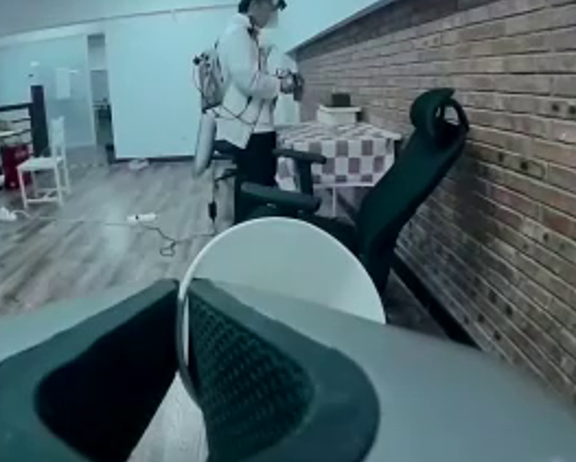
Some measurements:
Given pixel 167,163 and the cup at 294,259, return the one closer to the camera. The cup at 294,259 is nearer.
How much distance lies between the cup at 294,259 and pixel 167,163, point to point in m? 4.55 metres
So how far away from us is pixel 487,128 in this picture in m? 1.12 metres or so.
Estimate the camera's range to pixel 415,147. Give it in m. That's 1.25 metres.
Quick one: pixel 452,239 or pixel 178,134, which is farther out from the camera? Looks like pixel 178,134.
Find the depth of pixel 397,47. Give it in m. I'd say 1.57 metres.
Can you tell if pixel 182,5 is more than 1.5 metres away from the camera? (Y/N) Y
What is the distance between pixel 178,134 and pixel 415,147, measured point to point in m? My estimate is 3.67 metres.
